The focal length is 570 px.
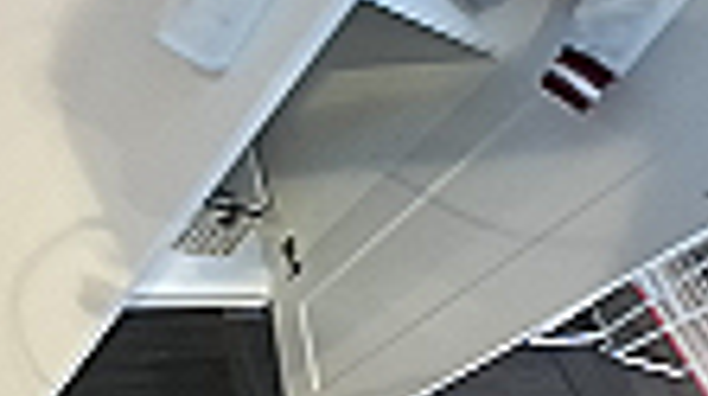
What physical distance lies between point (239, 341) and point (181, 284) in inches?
7.88

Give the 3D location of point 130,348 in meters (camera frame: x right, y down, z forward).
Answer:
(-0.441, 0.296, 1.092)

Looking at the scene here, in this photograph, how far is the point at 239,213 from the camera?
3.468ft

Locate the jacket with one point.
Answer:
(577,79)

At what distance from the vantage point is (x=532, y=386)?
1.833 metres

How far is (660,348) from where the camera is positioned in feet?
8.530

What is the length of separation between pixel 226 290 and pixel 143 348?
0.716 ft

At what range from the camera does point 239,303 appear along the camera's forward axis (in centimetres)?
130.0

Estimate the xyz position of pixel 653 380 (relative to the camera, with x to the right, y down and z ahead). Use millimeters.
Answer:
(1223, 747, 2386)

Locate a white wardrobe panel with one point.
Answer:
(47, 194)

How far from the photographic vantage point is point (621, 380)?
2224mm

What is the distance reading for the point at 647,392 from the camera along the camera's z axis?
7.484 feet

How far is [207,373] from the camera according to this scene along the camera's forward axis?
3.821ft

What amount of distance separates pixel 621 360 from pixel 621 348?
6.7 centimetres

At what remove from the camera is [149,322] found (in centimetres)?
115.3
